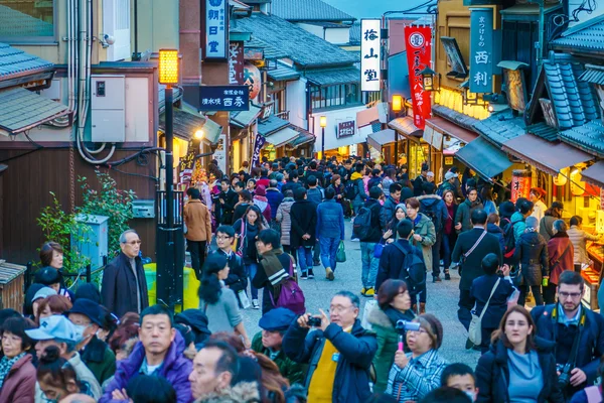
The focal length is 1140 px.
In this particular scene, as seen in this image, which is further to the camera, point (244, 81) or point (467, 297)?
point (244, 81)

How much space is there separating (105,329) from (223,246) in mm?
4802

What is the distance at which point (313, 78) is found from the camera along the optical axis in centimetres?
6122

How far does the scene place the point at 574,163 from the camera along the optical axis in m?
17.3

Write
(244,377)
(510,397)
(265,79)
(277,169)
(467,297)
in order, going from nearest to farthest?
(244,377)
(510,397)
(467,297)
(277,169)
(265,79)

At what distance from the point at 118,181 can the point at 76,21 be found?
2.66m

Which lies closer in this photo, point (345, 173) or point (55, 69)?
point (55, 69)

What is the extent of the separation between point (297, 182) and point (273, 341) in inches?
586

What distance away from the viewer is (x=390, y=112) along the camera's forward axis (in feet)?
165

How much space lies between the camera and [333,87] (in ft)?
213

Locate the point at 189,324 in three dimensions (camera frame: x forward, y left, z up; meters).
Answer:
(8.69, 0.85, -0.94)

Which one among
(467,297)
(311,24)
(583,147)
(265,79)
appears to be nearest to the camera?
(467,297)

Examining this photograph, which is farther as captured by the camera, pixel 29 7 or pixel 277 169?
pixel 277 169

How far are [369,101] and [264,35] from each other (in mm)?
15941

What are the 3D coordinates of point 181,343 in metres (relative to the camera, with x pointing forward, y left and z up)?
(7.59, 0.80, -0.94)

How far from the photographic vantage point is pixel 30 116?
1412 centimetres

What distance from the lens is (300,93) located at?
193 ft

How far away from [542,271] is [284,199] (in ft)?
19.0

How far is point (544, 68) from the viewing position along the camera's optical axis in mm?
20078

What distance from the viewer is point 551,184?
72.9ft

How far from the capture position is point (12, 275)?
42.2ft

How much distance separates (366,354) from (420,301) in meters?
7.98

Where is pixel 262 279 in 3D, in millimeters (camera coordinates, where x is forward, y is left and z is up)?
(11852, 412, -808)
